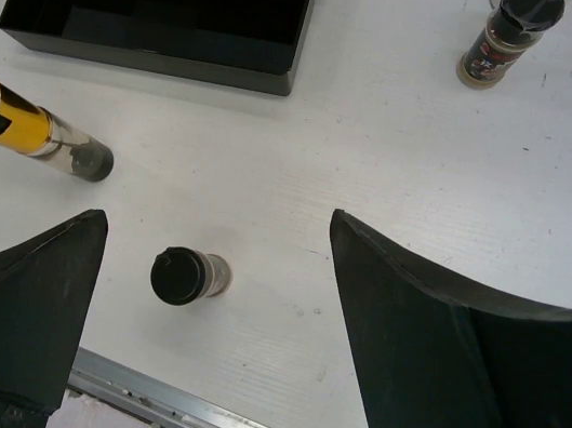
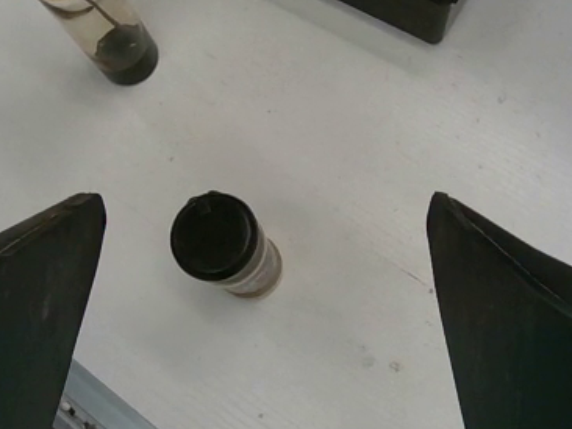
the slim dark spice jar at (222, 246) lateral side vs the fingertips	left
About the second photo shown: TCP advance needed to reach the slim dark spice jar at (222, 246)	6 cm
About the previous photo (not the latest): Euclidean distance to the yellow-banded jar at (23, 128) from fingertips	23 cm
